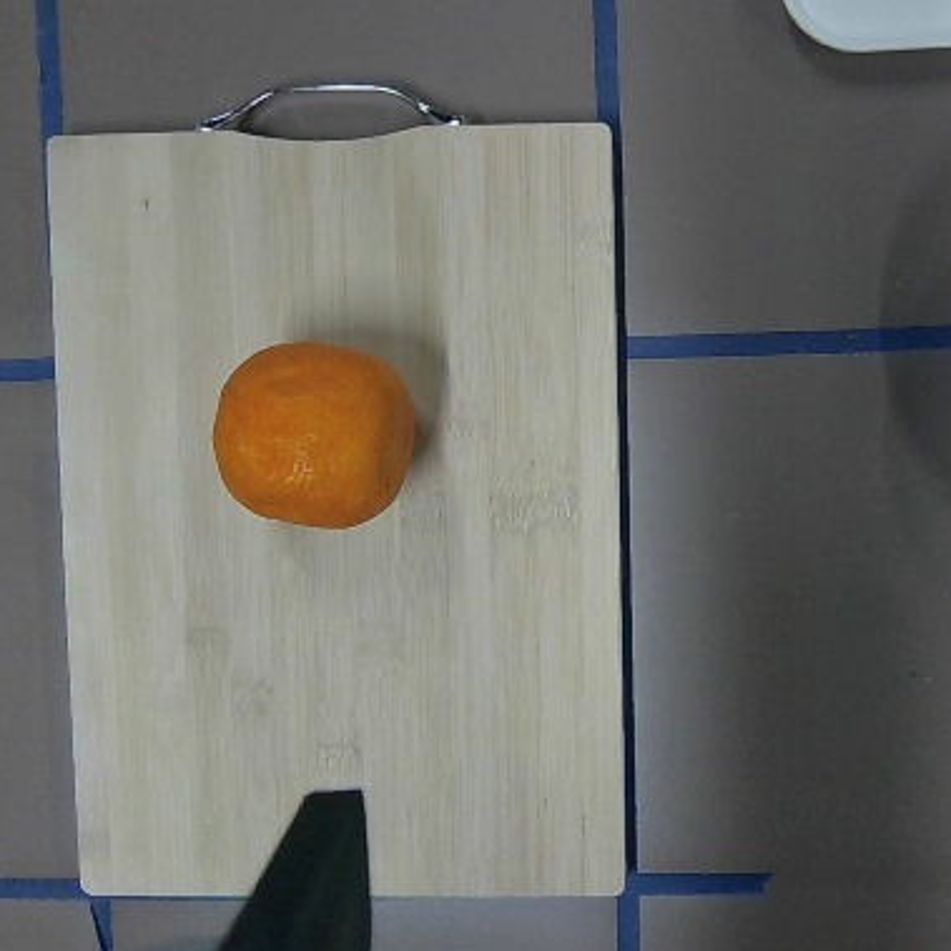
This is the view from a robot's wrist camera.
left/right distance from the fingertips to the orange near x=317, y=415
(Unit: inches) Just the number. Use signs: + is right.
-5.0

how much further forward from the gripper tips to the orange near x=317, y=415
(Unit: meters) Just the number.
0.271

